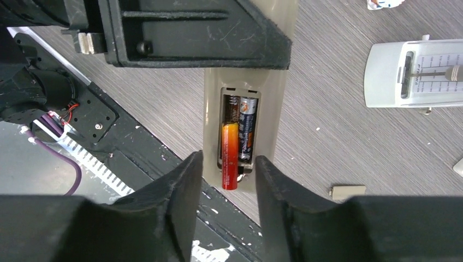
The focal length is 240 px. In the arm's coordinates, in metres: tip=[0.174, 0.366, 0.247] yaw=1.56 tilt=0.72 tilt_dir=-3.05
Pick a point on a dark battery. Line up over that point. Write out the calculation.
Dark battery: pixel (230, 99)
Spot straight below the gripper: (228, 158)
Error right in the picture ≈ 0.002 m
Error up in the picture ≈ 0.037 m
Picture right, in the arm's axes = (cos(yaw), sin(yaw)) = (cos(1.56), sin(1.56)) = (0.011, 1.000)
Picture up, in the arm's axes = (-sin(yaw), cos(yaw)) = (-1.000, 0.011)
Move = error right · picture right + error up · picture up = 0.002 · (0.011, 1.000) + 0.037 · (-1.000, 0.011) = (-0.037, 0.002) m
Target = tip + move = (0.174, 0.366) + (-0.037, 0.002) = (0.137, 0.368) m
Distance to move = √((-0.037)² + 0.002²) = 0.037 m
Lined up already (within 0.02 m)? 0.037 ≥ 0.02, so no
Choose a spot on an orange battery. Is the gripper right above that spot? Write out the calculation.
Orange battery: pixel (230, 142)
Spot straight below the gripper: (228, 158)
Error right in the picture ≈ 0.002 m
Error up in the picture ≈ 0.011 m
Picture right, in the arm's axes = (cos(yaw), sin(yaw)) = (cos(1.56), sin(1.56)) = (0.011, 1.000)
Picture up, in the arm's axes = (-sin(yaw), cos(yaw)) = (-1.000, 0.011)
Move = error right · picture right + error up · picture up = 0.002 · (0.011, 1.000) + 0.011 · (-1.000, 0.011) = (-0.011, 0.002) m
Target = tip + move = (0.174, 0.366) + (-0.011, 0.002) = (0.163, 0.368) m
Distance to move = √((-0.011)² + 0.002²) = 0.011 m
Lined up (within 0.02 m)? 0.011 < 0.02, so yes
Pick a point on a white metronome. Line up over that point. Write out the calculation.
White metronome: pixel (414, 72)
Spot straight below the gripper: (228, 158)
Error right in the picture ≈ 0.206 m
Error up in the picture ≈ 0.065 m
Picture right, in the arm's axes = (cos(yaw), sin(yaw)) = (cos(1.56), sin(1.56)) = (0.011, 1.000)
Picture up, in the arm's axes = (-sin(yaw), cos(yaw)) = (-1.000, 0.011)
Move = error right · picture right + error up · picture up = 0.206 · (0.011, 1.000) + 0.065 · (-1.000, 0.011) = (-0.063, 0.207) m
Target = tip + move = (0.174, 0.366) + (-0.063, 0.207) = (0.111, 0.573) m
Distance to move = √((-0.063)² + 0.207²) = 0.216 m
Lined up already (within 0.02 m)? 0.216 ≥ 0.02, so no
